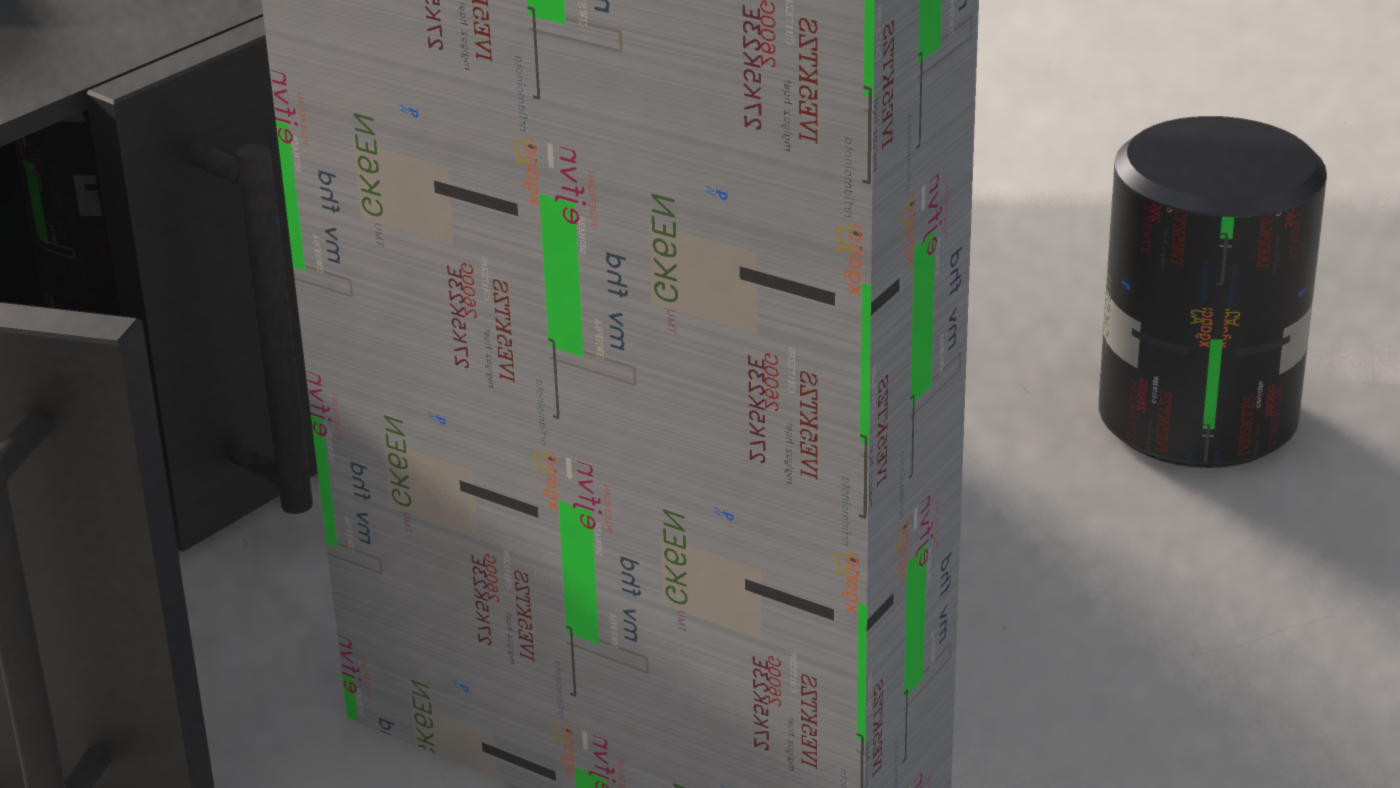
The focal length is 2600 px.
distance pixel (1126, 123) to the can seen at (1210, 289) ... 303 mm
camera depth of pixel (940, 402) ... 694 mm
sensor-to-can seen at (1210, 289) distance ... 907 mm
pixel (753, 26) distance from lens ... 620 mm
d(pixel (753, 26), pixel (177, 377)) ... 335 mm
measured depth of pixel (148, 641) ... 747 mm
